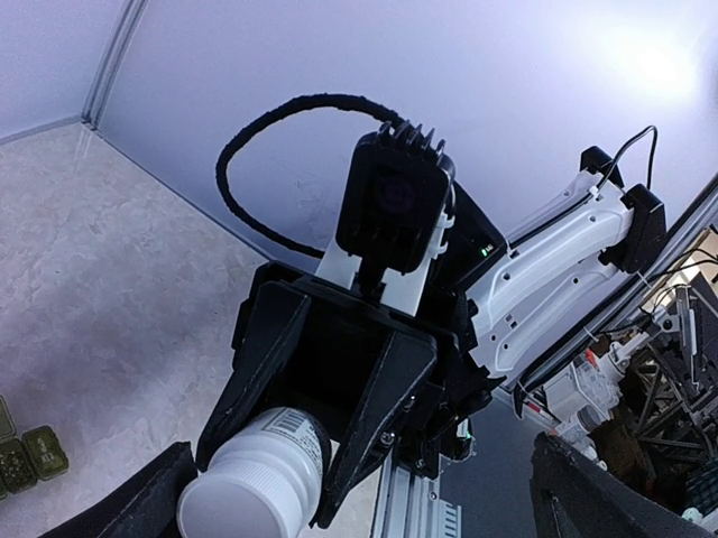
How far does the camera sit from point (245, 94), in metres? 0.586 metres
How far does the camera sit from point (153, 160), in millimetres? 664 millimetres
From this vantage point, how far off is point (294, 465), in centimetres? 9.4 centimetres
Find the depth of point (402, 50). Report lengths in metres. 0.521 metres
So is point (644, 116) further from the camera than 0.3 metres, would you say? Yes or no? Yes
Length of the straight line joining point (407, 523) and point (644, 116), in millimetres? 678 millimetres
